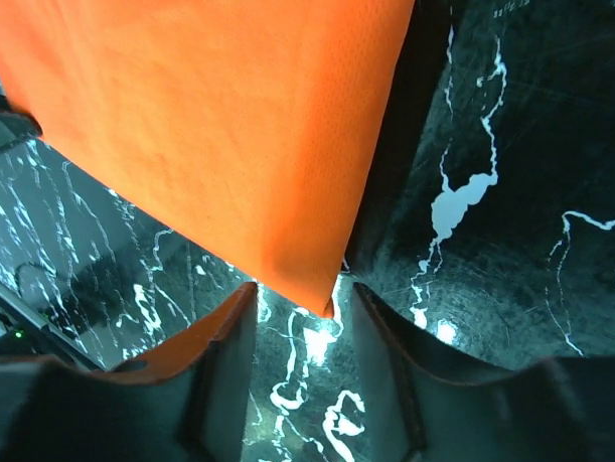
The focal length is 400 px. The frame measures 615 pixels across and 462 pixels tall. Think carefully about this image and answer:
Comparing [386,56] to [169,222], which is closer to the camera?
[386,56]

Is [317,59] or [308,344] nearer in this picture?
[317,59]

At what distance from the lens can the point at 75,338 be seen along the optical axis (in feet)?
1.506

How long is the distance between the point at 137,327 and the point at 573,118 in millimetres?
332

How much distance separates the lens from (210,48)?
0.131 metres

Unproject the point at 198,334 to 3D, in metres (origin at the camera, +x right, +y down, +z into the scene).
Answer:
(-0.026, 0.024, 0.092)

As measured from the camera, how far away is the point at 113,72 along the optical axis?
167mm

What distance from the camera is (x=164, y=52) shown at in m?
0.144

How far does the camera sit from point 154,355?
0.079 meters

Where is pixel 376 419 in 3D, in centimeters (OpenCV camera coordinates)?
(1.6, 4.3, 8.9)

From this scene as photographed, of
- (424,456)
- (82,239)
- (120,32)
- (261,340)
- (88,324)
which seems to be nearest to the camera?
(424,456)

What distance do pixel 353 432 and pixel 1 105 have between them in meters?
0.283

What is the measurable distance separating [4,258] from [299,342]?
17.11 inches

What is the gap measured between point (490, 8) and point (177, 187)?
133 millimetres

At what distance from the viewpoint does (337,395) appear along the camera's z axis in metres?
0.214

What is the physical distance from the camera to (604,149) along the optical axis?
0.323 ft

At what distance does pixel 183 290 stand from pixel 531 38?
0.736 feet

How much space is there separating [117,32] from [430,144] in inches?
5.01

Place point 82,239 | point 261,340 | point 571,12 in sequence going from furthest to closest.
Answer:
point 82,239
point 261,340
point 571,12

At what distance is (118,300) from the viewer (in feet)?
1.070

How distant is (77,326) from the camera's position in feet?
1.421

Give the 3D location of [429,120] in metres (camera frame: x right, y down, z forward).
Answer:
(0.037, -0.033, 0.119)

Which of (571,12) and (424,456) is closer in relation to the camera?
(424,456)
